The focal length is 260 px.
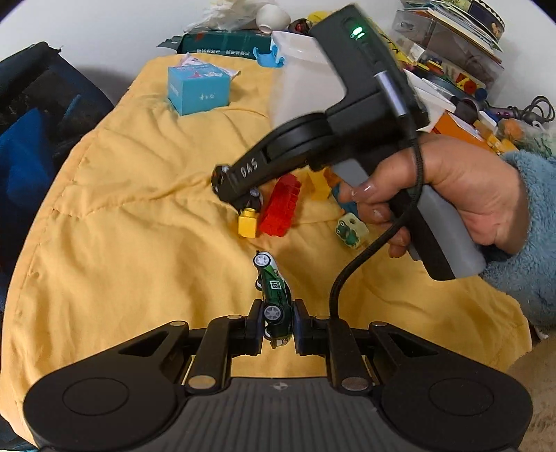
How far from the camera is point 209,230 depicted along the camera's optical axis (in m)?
0.212

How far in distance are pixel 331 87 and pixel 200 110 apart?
0.198m

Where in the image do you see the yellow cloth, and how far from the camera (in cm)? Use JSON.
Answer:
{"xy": [139, 208], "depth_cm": 21.2}

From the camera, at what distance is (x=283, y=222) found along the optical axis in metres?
0.226

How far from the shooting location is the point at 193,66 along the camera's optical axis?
13.42 inches

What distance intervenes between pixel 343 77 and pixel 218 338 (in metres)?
0.133

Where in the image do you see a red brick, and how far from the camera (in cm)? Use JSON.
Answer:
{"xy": [281, 205], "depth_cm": 23.5}

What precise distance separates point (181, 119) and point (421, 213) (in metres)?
0.327

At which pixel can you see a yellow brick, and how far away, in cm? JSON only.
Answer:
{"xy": [248, 222], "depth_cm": 21.1}

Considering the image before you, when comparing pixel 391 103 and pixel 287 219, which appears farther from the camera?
pixel 287 219

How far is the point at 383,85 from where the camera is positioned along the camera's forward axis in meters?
0.095

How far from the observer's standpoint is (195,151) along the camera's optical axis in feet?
0.910

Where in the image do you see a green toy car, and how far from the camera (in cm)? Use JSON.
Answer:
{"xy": [272, 290], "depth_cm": 13.8}

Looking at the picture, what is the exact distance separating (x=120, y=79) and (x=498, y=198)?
1.001m

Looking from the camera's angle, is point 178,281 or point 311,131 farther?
point 178,281

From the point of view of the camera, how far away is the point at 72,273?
0.532 feet

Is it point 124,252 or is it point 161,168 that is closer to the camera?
point 124,252

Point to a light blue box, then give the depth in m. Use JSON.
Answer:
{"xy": [198, 88], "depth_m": 0.314}

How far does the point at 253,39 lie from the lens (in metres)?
0.470

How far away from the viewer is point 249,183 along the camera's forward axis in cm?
16.1

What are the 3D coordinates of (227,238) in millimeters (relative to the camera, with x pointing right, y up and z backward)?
(-41, 7, -209)

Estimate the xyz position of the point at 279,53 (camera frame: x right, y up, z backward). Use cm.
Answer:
(0.2, 22.9, -24.4)

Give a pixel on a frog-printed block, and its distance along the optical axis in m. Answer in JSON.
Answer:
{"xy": [350, 231], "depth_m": 0.236}
